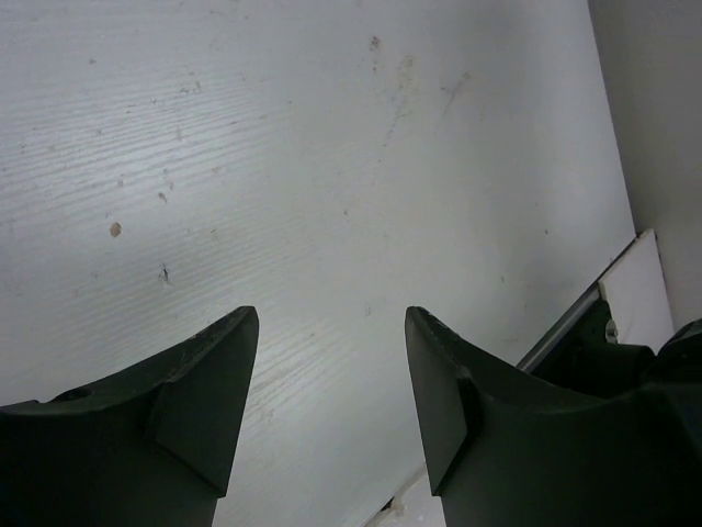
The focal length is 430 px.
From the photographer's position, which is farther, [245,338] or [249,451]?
[249,451]

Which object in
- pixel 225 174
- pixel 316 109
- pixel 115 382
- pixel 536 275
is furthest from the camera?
pixel 536 275

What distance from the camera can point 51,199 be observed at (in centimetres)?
16.5

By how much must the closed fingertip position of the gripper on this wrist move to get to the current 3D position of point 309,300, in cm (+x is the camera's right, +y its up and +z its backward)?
(-1.3, 0.0, -8.7)

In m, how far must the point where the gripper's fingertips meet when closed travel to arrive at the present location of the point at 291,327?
0.084

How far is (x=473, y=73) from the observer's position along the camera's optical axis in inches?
13.51

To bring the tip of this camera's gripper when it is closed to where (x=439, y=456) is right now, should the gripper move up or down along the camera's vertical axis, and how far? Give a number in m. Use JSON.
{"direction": "down", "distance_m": 0.028}

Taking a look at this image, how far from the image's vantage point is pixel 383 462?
26.5 centimetres

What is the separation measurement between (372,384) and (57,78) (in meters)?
0.218

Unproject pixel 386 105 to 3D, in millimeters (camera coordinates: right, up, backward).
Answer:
(29, 107, -280)

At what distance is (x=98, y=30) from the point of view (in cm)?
17.7

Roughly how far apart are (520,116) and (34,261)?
384 mm

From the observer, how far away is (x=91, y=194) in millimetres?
173

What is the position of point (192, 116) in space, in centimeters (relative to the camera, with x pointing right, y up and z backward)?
(-7.1, 7.2, -20.0)

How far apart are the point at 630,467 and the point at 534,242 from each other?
0.385 meters

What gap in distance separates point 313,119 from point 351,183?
0.142 ft

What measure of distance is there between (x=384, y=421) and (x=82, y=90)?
233 mm

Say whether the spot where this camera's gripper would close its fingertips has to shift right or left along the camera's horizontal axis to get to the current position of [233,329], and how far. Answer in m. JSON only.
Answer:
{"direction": "left", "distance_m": 0.027}

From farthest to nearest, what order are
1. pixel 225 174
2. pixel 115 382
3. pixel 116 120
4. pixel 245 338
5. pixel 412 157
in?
pixel 412 157, pixel 225 174, pixel 116 120, pixel 245 338, pixel 115 382

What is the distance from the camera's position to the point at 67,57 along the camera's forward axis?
17.0cm

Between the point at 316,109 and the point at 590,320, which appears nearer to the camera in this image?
the point at 316,109

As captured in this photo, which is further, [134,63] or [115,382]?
[134,63]

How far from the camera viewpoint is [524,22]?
40.0 cm

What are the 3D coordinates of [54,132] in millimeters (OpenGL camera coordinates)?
(-113, 54, -166)

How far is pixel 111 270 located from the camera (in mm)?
177

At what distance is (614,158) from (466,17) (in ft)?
0.997

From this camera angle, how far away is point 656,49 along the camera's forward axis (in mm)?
505
